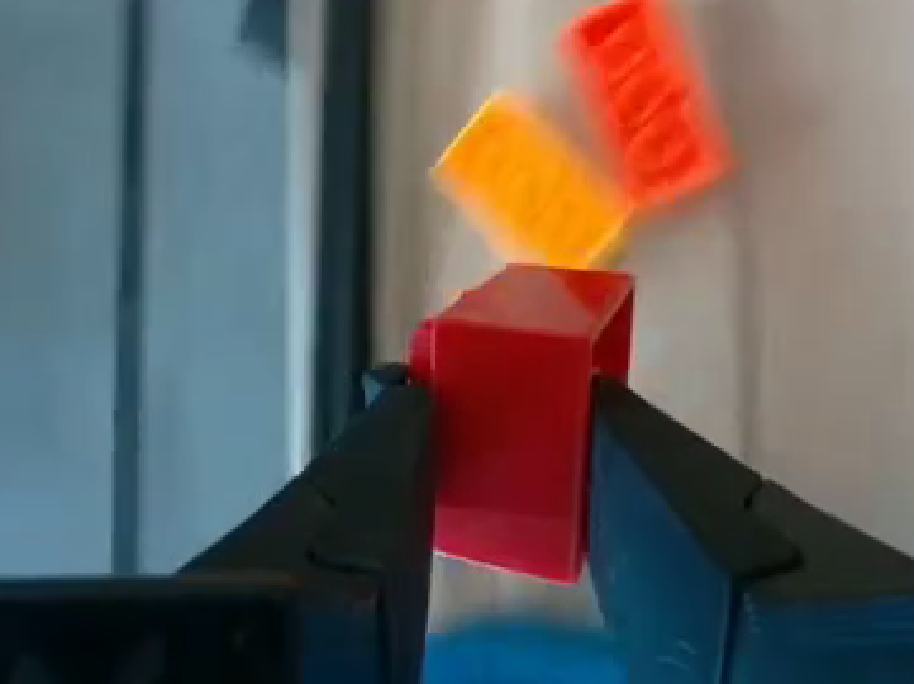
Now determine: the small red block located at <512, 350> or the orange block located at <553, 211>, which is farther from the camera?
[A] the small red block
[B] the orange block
B

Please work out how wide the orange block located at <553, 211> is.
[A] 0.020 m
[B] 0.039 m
B

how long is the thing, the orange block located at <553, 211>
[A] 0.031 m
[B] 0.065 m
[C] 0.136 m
B

